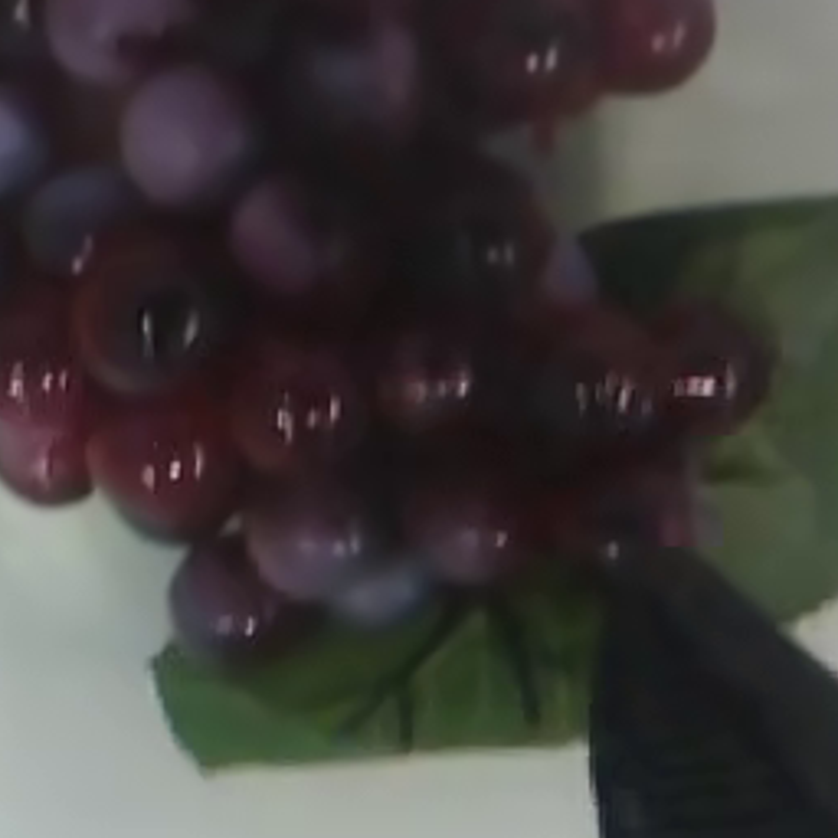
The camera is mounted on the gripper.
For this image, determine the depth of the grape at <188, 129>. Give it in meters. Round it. Around 0.18 meters
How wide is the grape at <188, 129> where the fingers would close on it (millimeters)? Around 16 millimeters
